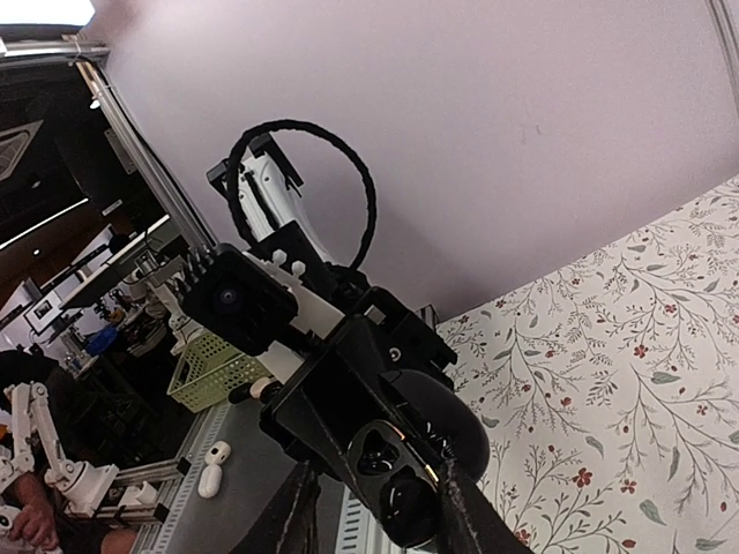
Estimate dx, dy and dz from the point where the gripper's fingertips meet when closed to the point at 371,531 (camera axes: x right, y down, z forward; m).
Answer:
(-0.001, 0.221, 0.266)

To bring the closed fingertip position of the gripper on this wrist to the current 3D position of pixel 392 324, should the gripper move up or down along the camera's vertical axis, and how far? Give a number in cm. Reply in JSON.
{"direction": "up", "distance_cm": 2.6}

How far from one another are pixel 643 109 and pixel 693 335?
15.58 inches

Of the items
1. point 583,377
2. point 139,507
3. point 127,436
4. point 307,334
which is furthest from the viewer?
point 127,436

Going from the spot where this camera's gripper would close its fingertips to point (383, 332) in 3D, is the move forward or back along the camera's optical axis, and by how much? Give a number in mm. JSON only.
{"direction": "forward", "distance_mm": 93}

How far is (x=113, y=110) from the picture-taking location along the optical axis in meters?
0.554

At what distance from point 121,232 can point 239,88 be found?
11.772 ft

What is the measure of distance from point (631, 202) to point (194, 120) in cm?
75.7

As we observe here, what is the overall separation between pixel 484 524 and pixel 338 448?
0.087m

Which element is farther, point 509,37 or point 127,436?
point 127,436

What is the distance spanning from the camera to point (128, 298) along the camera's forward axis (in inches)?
124.49

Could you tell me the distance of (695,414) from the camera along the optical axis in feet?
0.865

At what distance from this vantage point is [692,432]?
253mm

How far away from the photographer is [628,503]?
24.4 cm

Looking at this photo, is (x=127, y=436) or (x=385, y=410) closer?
(x=385, y=410)

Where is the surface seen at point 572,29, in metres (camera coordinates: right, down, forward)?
(0.307, -0.375, 0.467)

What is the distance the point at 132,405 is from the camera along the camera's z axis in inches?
111.75

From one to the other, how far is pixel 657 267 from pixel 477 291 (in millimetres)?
313

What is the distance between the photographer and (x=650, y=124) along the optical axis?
1.683 feet

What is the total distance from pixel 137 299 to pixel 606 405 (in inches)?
144.72

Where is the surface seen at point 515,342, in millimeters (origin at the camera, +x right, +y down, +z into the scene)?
(193, 90, 500)

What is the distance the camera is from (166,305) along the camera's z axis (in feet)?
3.925

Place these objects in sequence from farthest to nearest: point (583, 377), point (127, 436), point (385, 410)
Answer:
point (127, 436) → point (583, 377) → point (385, 410)

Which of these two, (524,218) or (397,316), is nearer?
(397,316)

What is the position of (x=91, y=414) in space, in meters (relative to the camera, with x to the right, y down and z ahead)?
(-2.071, 1.036, 2.290)

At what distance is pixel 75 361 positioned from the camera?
2435 mm

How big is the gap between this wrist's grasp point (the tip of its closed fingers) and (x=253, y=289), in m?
0.100
